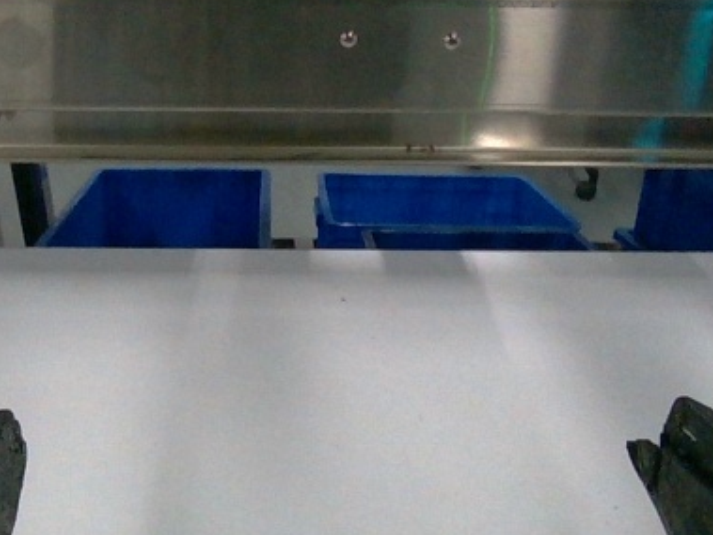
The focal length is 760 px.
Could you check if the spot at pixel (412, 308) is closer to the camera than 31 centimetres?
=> No.
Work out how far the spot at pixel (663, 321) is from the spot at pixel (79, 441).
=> 35.2 centimetres.
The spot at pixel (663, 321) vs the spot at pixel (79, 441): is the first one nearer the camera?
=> No.
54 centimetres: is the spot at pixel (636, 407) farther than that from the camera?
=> No.
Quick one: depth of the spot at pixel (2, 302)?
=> 45.2 centimetres.
